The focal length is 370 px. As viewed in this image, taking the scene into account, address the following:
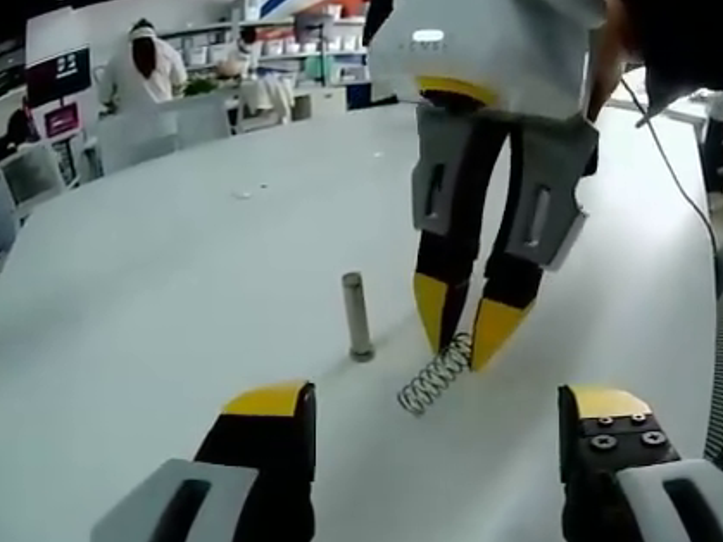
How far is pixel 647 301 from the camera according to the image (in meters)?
0.23

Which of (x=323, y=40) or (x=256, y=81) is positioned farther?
(x=323, y=40)

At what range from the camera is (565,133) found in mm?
120

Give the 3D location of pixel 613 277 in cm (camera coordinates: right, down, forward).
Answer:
(22.4, 1.1, 27.1)

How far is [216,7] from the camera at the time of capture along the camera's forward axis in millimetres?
3190

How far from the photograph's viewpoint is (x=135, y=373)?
21.7 cm

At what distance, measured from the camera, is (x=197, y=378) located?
0.22 metres

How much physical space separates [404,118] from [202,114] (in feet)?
2.17

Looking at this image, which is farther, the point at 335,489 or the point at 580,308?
the point at 580,308

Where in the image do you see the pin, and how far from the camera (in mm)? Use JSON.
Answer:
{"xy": [356, 318], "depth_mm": 212}

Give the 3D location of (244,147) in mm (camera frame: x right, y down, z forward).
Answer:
(-316, -311, 881)

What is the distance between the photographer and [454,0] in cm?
8.4

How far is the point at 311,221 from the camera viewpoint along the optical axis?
0.43 meters

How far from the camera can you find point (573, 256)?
12.20 inches

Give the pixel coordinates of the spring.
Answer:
(433, 373)

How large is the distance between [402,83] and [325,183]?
17.92 inches

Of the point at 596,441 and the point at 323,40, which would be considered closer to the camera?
the point at 596,441

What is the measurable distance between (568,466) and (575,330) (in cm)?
18.6

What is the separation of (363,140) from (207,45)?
3715 mm
